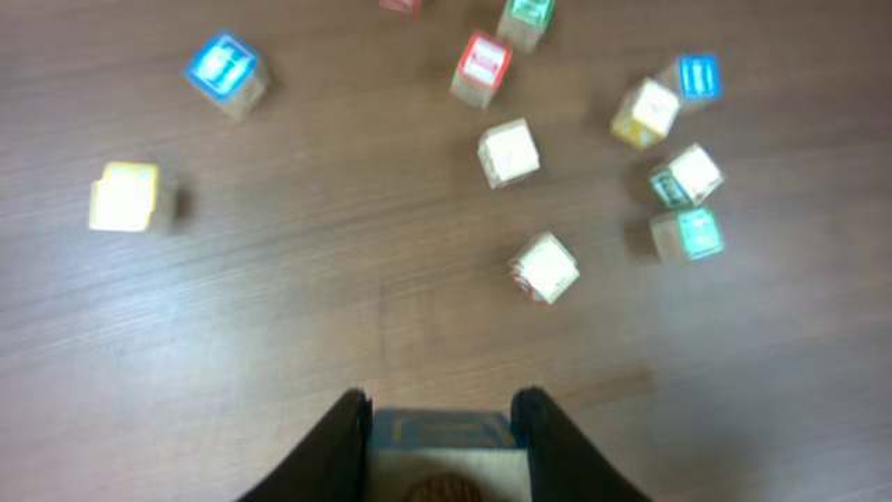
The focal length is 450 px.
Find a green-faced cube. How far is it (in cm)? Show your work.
Position in the image: (686, 230)
Edges: (681, 211), (693, 259)
Apparent size = sqrt((693 - 681)^2 + (259 - 211)^2) = 49 px
Physical size: about 3.5 cm
Distance = focal length * physical size / apparent size = 450 * 3.5 / 49 = 32.1 cm
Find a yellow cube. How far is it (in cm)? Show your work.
Position in the image: (131, 197)
Edges: (130, 163), (130, 230)
Apparent size = 230 - 163 = 67 px
Physical size: about 4.1 cm
Distance = focal length * physical size / apparent size = 450 * 4.1 / 67 = 27.5 cm
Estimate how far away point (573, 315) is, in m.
0.330
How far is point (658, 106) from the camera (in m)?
0.315
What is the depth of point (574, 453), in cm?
6.5
